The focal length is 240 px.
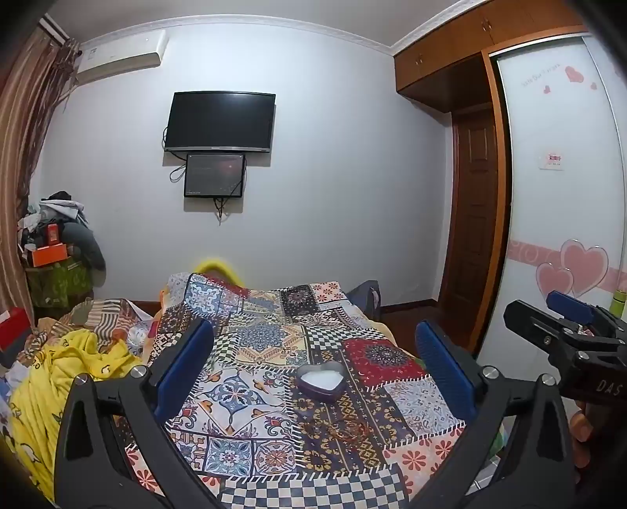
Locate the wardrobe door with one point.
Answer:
[564, 195]

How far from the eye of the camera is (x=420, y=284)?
220.6 cm

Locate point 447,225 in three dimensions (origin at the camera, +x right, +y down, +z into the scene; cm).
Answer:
(129.1, -26.0, 208.4)

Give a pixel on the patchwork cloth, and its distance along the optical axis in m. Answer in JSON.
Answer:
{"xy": [250, 391], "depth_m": 0.370}

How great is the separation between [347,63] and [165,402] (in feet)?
7.27

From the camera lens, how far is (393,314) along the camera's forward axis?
2097 mm

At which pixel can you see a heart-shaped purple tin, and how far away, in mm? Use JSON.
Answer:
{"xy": [320, 381], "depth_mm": 422}

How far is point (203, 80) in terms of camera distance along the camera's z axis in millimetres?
1256

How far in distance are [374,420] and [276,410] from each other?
16.8 cm

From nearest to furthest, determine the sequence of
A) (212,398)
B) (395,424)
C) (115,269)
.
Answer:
1. (395,424)
2. (212,398)
3. (115,269)

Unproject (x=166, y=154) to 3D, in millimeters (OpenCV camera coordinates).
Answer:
(-995, -658, 1305)

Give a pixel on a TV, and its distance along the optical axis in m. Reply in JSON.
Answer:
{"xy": [220, 121], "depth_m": 1.311}

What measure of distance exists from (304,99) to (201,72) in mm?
813

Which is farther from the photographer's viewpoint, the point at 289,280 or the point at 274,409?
the point at 289,280

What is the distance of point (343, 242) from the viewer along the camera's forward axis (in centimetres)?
183.4

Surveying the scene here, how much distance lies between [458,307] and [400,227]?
0.93 metres

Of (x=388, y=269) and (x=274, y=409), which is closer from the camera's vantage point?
(x=274, y=409)

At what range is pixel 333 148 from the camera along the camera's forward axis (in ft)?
5.45

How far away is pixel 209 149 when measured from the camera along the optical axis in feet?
4.38

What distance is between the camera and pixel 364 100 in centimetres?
165.0

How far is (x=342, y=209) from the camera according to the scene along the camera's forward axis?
1776 mm
